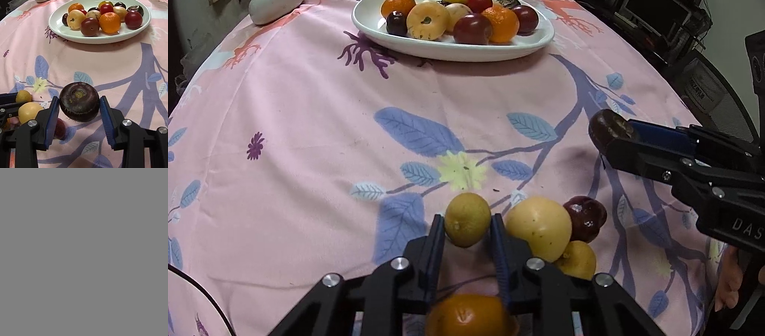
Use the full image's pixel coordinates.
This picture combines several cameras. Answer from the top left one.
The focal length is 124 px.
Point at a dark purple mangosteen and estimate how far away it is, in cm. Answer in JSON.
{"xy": [80, 104], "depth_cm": 11.3}
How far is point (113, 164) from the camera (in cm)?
10.8
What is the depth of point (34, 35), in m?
0.329
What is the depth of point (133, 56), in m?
0.204
